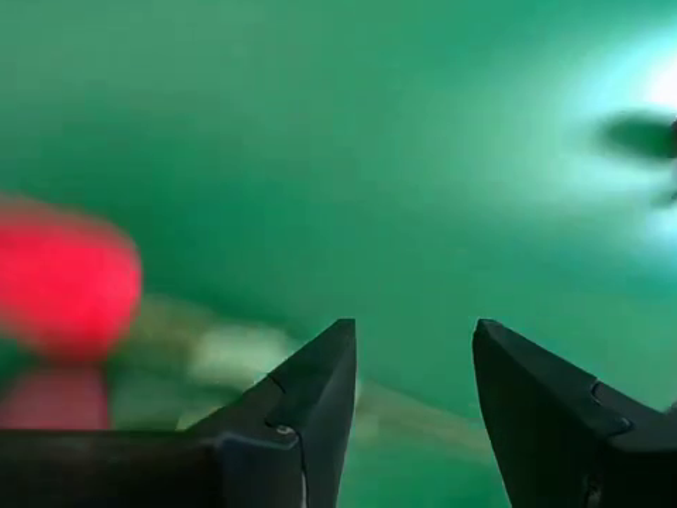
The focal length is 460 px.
the surface at (302, 374) depth - 7 cm
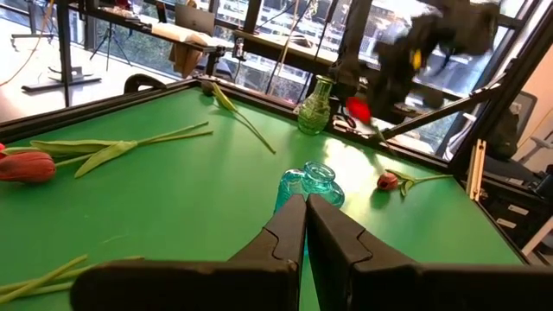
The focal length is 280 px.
the surface at (282, 60) depth - 104 cm
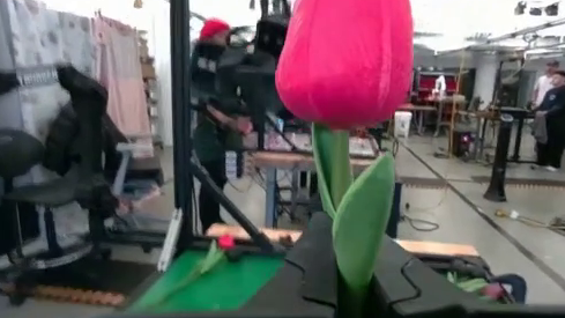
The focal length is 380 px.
the surface at (6, 98) depth - 245 cm
